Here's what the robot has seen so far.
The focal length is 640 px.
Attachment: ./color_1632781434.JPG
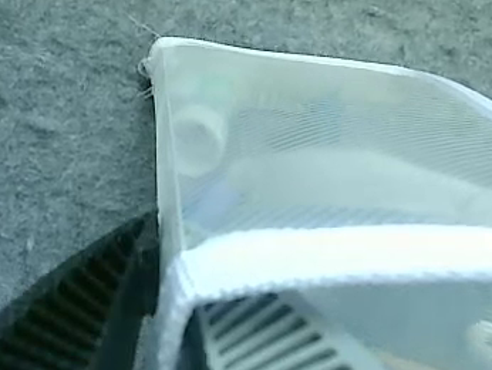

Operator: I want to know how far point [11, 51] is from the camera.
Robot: It's about 27.7 cm away.
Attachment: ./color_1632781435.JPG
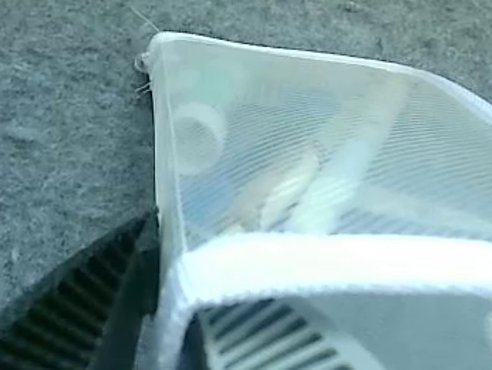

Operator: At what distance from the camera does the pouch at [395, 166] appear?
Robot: It's 26.7 cm away.
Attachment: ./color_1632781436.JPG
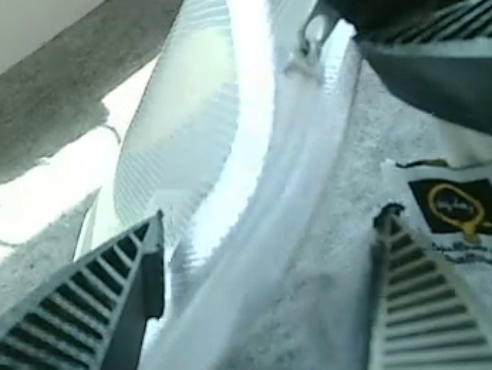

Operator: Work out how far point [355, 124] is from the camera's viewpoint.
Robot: Around 33.0 cm.
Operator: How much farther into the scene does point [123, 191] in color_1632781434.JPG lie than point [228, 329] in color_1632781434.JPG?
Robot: That's about 17.7 cm.
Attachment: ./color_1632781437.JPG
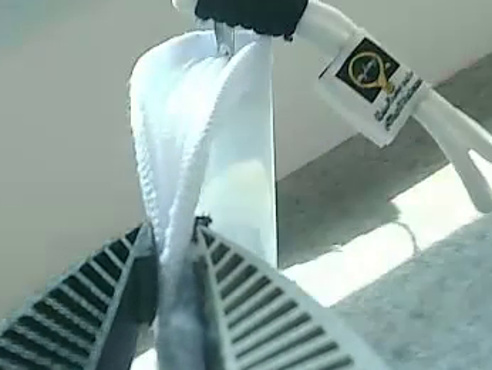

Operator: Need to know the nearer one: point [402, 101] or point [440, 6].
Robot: The closer one is point [402, 101].
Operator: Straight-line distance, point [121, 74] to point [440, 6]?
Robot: Roughly 27.4 cm.
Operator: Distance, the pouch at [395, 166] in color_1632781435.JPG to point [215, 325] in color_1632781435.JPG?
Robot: That's roughly 17.9 cm.
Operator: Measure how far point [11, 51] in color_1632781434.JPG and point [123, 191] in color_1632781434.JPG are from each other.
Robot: My estimate is 8.1 cm.
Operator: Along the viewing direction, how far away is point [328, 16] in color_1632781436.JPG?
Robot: The depth is 11.5 cm.
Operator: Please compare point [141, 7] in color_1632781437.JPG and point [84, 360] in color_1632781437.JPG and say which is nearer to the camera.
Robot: Point [84, 360] in color_1632781437.JPG.
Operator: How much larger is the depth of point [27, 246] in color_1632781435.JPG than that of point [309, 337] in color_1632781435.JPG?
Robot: 17.2 cm.
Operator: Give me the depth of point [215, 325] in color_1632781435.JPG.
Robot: Roughly 10.3 cm.
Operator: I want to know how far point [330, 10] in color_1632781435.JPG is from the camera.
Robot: I'd say 30.0 cm.
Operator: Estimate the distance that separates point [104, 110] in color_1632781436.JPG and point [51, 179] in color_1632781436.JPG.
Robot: Estimated: 6.0 cm.
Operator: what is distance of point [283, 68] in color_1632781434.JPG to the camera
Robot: About 28.6 cm from the camera.
